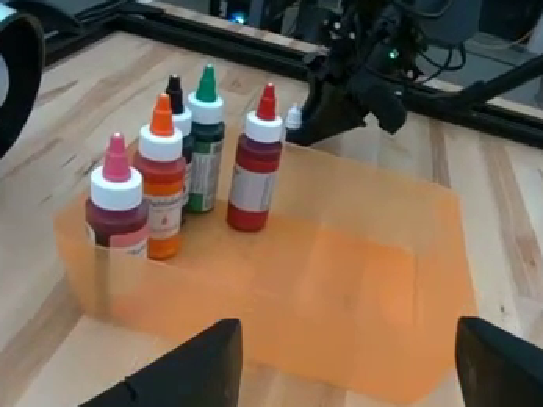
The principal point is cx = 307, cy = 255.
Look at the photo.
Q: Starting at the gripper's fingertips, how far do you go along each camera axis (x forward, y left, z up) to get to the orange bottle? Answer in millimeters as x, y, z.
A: (213, 104, 79)
